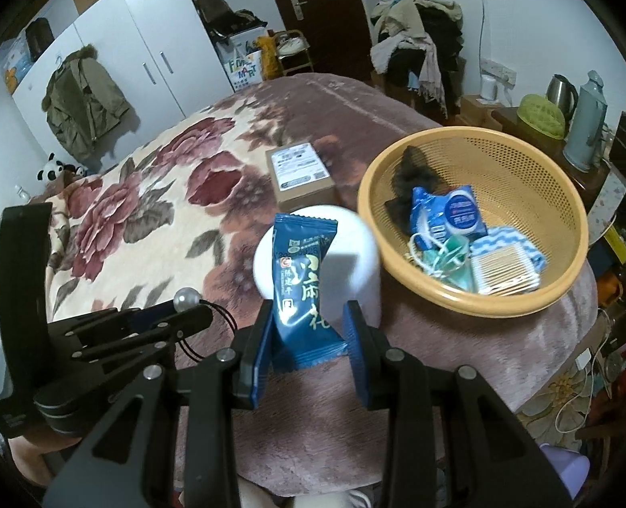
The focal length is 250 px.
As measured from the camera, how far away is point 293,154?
0.41 m

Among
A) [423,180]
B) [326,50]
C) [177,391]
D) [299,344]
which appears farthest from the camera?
[326,50]

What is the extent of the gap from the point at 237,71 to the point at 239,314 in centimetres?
172.7

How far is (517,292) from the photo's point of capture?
183 millimetres

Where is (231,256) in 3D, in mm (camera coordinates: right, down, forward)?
(-133, 4, 389)

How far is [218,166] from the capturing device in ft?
1.87

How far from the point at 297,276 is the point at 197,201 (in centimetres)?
48.1

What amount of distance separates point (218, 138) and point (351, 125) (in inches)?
17.56

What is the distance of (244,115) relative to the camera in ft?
2.48

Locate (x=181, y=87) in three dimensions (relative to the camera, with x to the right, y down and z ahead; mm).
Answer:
(-889, -1140, 1225)

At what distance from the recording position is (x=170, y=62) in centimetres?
105.2

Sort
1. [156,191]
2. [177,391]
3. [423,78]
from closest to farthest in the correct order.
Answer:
[177,391] < [156,191] < [423,78]

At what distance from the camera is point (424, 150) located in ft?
1.00

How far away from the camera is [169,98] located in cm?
124.1

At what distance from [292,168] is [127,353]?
1.149ft

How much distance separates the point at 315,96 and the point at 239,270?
622 mm

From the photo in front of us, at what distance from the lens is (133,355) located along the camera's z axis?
94mm

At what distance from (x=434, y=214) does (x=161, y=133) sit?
53.91 inches

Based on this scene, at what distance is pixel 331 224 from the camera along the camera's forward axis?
0.14m

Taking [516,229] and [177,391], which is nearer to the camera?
[177,391]

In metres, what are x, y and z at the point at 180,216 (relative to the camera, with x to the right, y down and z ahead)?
(-0.292, -0.082, 0.485)

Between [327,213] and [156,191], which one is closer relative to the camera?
[327,213]

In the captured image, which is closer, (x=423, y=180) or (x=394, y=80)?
(x=423, y=180)
